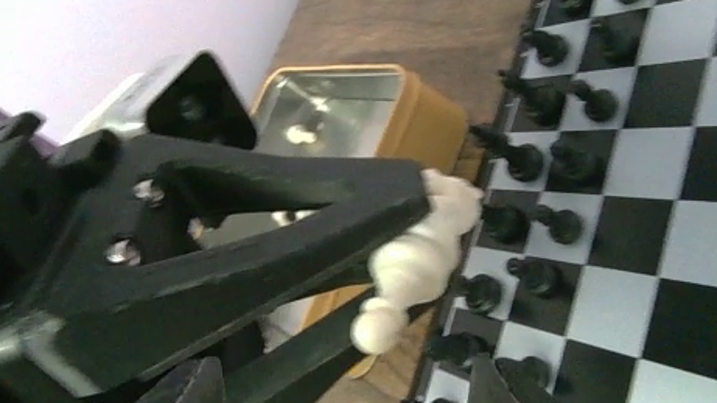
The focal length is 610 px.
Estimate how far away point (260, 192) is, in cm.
15.0
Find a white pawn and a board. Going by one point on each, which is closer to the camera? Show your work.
White pawn: at (412, 265), depth: about 12.2 cm
Board: at (686, 343), depth: about 21.4 cm
Comparison: 12.2 < 21.4
Closer to the camera: white pawn
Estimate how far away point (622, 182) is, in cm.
25.7
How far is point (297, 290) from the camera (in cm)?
12.3
